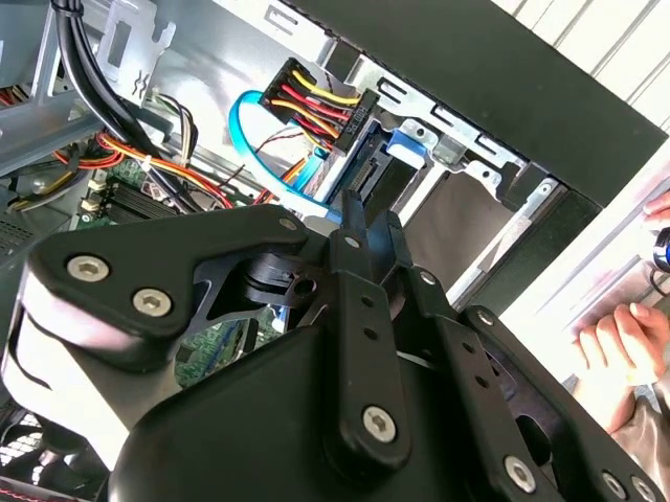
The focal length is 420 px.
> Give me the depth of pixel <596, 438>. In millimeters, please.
88
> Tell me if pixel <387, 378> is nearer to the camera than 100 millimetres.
yes
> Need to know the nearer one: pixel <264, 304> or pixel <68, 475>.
pixel <264, 304>
